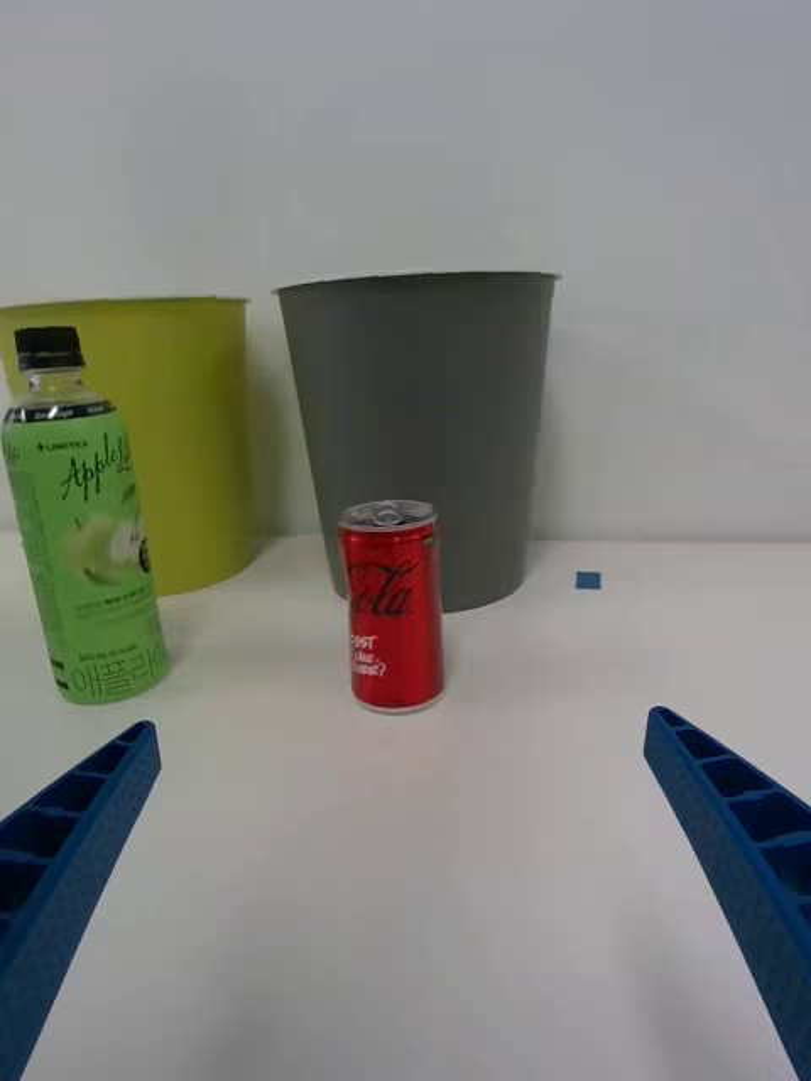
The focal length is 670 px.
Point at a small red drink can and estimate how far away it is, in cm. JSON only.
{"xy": [392, 608], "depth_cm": 33.3}
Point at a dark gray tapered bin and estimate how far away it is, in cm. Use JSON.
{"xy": [424, 424], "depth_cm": 42.9}
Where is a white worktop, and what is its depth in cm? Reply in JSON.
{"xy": [506, 877], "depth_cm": 24.7}
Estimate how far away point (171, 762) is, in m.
0.324
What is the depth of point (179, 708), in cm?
37.2
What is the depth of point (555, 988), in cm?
20.4
